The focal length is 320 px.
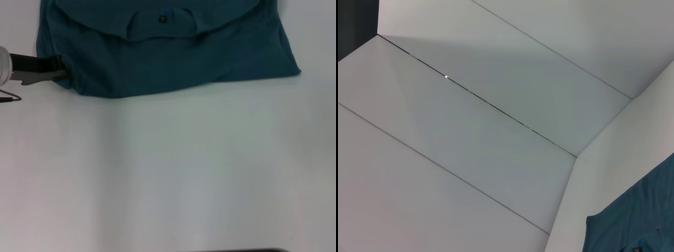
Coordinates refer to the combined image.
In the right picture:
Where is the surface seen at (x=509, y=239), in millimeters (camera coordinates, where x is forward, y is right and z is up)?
(1144, 0, -399)

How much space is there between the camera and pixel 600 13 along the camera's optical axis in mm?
1062

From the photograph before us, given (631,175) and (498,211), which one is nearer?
(631,175)

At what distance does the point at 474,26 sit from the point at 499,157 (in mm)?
527

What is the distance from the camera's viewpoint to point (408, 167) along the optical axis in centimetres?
113.3

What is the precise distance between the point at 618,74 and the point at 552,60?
24.9cm

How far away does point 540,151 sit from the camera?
4.607ft

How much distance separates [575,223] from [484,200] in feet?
1.13

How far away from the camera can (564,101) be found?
4.334 feet

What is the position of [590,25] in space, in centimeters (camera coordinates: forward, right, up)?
(109.8, 27.9, 34.9)

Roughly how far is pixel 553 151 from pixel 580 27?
56.1 cm

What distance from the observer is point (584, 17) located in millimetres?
1085

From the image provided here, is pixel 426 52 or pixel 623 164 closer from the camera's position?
pixel 623 164

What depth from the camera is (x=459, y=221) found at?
1.11 meters

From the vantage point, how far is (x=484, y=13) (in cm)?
119.5

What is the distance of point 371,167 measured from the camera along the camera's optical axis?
1.08 meters

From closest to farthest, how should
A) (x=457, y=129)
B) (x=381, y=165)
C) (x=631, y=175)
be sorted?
(x=631, y=175), (x=381, y=165), (x=457, y=129)
